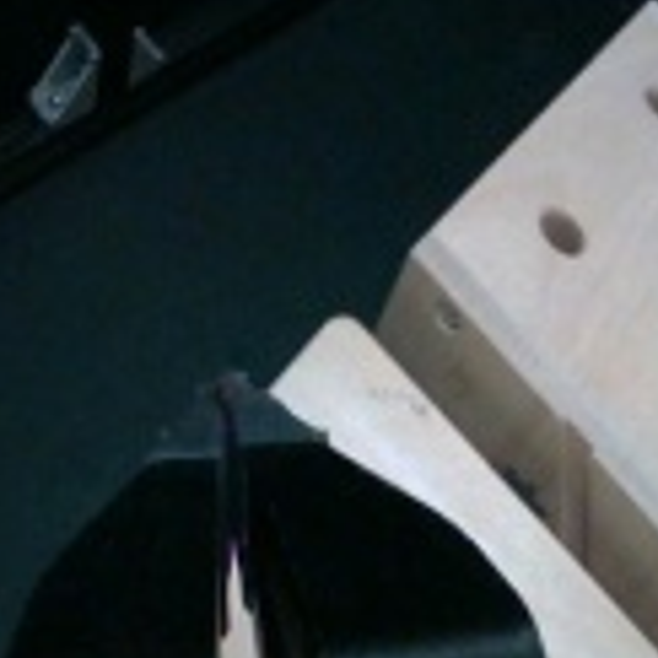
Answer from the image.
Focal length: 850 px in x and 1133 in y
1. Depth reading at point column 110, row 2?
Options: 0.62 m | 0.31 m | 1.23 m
0.31 m
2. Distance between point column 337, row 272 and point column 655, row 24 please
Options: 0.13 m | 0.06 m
0.13 m
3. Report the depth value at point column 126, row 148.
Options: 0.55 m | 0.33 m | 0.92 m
0.33 m
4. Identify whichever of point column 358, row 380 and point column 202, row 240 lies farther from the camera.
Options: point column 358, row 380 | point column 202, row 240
point column 202, row 240
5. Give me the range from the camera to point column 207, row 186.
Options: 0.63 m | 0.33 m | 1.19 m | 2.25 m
0.33 m
